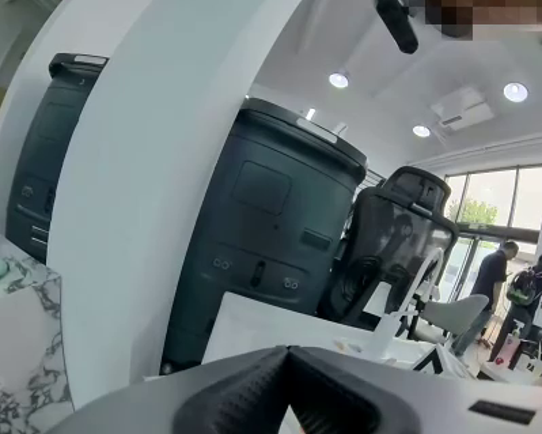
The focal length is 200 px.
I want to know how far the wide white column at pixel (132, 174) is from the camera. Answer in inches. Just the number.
11.0

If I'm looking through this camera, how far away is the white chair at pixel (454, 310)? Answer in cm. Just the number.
80.0

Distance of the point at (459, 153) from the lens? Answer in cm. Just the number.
436.4

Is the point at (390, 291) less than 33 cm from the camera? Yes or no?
no

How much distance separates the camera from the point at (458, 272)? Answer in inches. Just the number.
157.8

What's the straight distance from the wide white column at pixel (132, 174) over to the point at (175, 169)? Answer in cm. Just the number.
6.6

